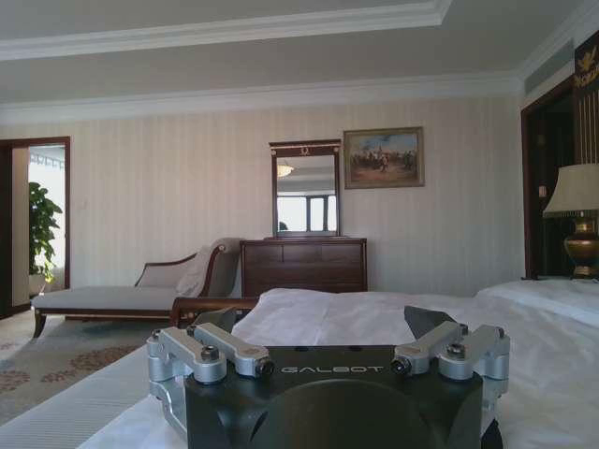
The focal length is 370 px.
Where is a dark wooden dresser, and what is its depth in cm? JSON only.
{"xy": [329, 264], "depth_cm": 330.5}
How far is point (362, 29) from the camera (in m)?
2.807
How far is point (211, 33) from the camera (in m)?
2.922
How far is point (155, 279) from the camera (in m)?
3.816
